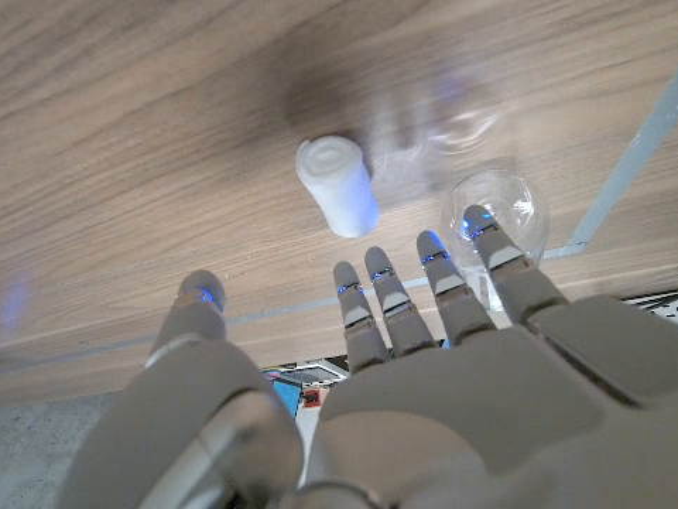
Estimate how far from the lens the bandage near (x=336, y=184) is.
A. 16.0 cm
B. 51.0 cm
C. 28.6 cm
A
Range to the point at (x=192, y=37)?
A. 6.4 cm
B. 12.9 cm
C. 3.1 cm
B
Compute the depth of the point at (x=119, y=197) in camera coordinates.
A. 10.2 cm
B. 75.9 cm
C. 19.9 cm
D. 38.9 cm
C
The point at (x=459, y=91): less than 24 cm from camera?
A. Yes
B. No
A
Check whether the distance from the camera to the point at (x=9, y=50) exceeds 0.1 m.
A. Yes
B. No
A
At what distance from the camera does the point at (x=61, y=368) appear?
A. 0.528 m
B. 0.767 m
A
